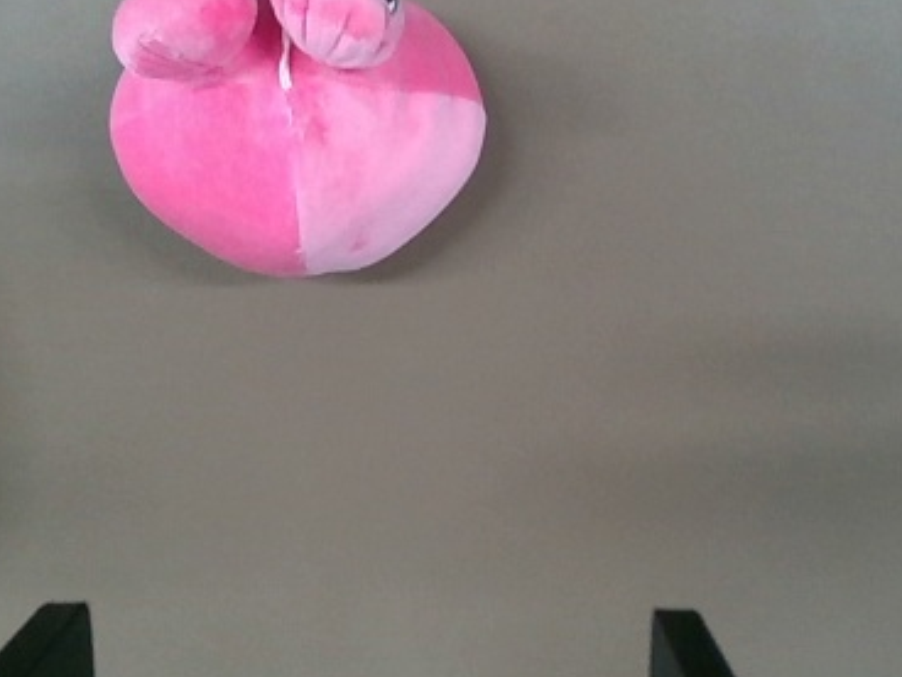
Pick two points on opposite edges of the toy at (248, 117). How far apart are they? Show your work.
Actual size ≈ 18.0 cm
Edges: (111, 117), (484, 117)
Apparent size = 484 - 111 = 373 px
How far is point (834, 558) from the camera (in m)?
0.60
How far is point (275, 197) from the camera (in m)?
0.43
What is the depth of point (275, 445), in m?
0.59
